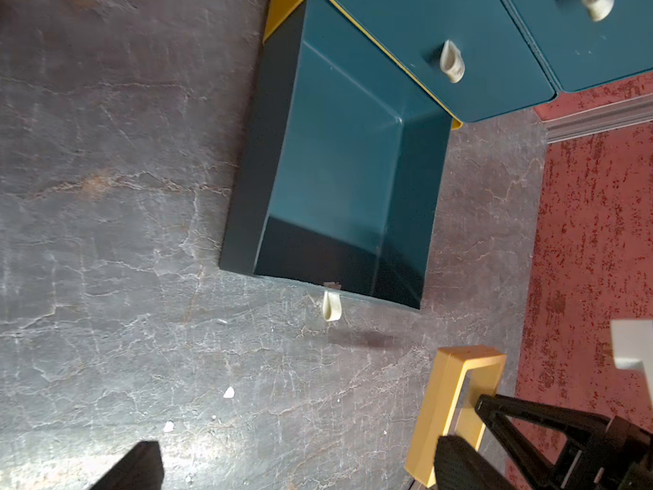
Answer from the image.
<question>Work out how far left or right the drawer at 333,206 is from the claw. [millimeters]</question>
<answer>33mm to the right, approximately.</answer>
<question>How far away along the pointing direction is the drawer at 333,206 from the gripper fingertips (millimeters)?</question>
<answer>242mm ahead.</answer>
